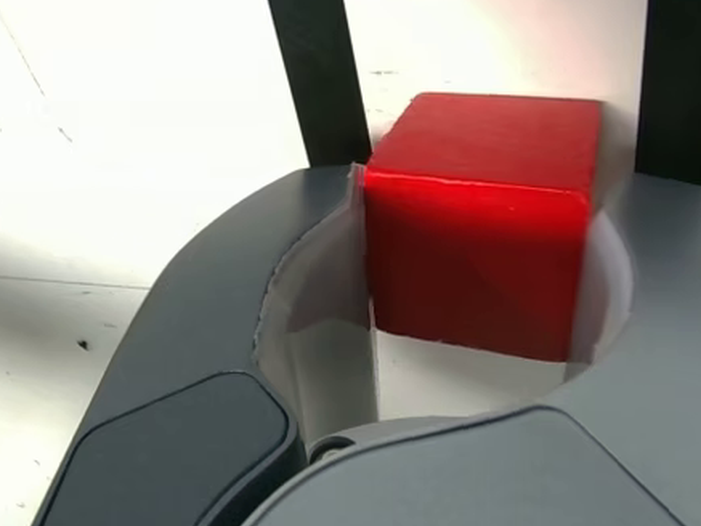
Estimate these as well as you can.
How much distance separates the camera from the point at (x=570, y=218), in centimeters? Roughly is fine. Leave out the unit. 11
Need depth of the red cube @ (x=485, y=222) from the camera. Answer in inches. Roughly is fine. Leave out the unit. 4
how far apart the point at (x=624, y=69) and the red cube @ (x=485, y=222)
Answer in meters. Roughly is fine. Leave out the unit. 0.05
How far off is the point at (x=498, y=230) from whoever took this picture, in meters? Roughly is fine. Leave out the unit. 0.11
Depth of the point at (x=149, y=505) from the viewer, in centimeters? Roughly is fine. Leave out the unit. 7
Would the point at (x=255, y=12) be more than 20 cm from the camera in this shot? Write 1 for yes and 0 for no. 0
